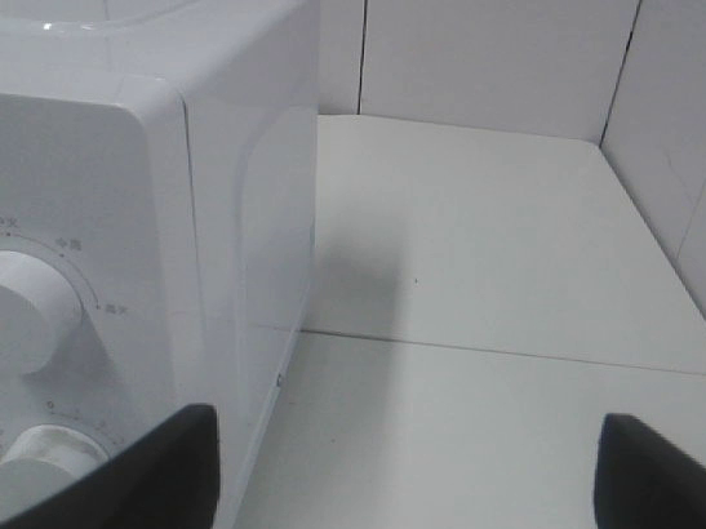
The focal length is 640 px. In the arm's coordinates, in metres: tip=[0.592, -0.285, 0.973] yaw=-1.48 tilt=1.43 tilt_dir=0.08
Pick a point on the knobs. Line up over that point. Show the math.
Knobs: pixel (31, 310)
Going straight down, the gripper lands: below the image
Gap right in the image ≈ -0.111 m
Gap up in the image ≈ 0.080 m
Image right, in the arm's axes = (cos(yaw), sin(yaw)) = (cos(-1.48), sin(-1.48)) = (0.091, -0.996)
Image up, in the arm's axes = (-sin(yaw), cos(yaw)) = (0.996, 0.091)
Move = gap right × image right + gap up × image up = -0.111 × (0.091, -0.996) + 0.080 × (0.996, 0.091) = (0.070, 0.118) m
Goal = tip + move = (0.592, -0.285) + (0.070, 0.118) = (0.662, -0.167) m
Length of the move = √(0.070² + 0.118²) = 0.137 m
Lined up before moving (within 0.02 m)? 0.137 ≥ 0.02, so no
